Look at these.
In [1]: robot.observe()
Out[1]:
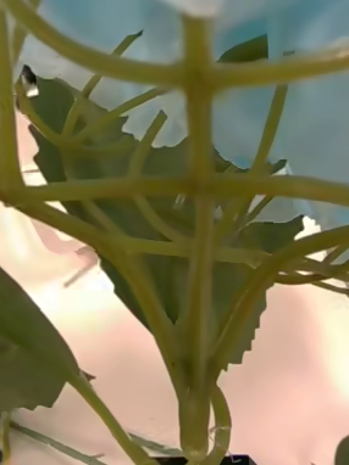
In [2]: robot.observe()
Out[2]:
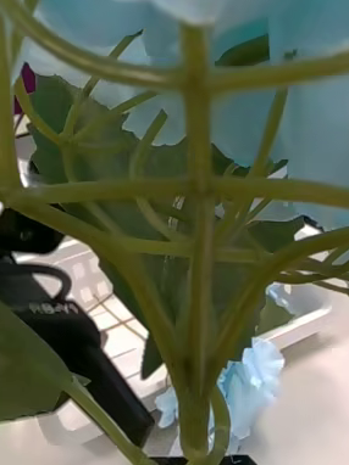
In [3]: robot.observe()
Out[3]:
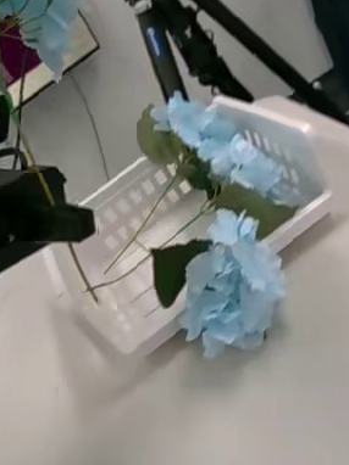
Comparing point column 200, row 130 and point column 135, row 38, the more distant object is point column 135, row 38.
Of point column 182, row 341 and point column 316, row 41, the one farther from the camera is point column 316, row 41.
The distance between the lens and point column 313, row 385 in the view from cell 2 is 0.508 m.
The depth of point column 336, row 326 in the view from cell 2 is 0.590 m.
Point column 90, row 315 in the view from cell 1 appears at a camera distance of 0.509 m.
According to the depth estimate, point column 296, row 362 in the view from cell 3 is 0.485 m from the camera.
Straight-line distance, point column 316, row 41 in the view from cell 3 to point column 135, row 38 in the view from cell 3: 0.886 m.
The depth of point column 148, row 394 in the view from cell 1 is 0.426 m.
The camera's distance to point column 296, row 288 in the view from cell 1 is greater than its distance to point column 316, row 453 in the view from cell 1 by 0.123 m.
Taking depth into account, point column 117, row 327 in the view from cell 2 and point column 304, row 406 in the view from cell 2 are 0.275 m apart.
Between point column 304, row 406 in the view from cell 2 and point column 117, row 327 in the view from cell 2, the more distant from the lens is point column 117, row 327 in the view from cell 2.
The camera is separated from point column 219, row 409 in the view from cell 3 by 0.490 m.
